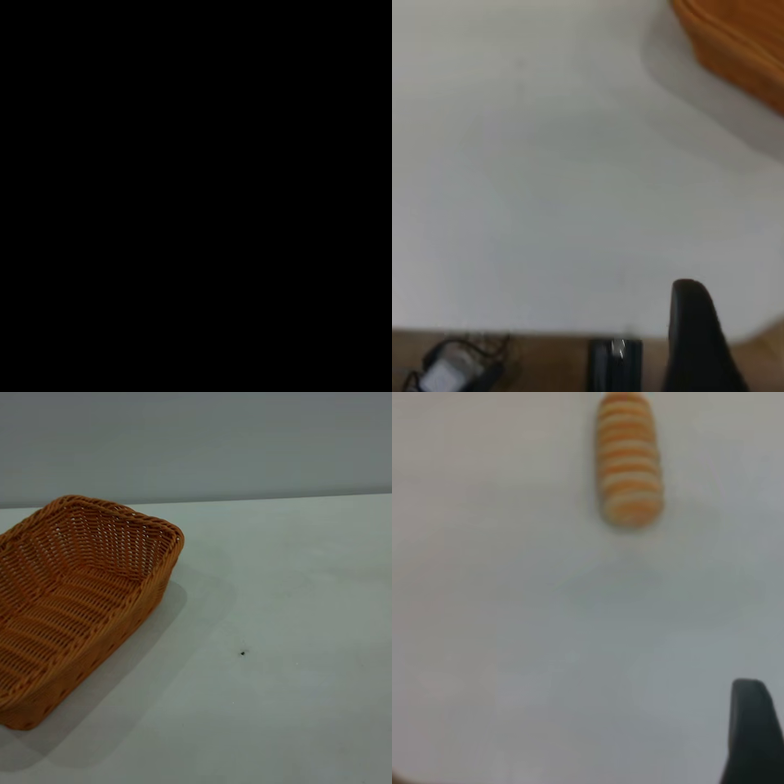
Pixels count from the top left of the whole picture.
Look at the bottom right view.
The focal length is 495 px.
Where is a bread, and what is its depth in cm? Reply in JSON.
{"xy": [627, 459], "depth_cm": 46.3}
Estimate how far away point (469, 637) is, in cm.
41.5
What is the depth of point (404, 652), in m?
0.403
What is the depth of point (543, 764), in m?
0.388
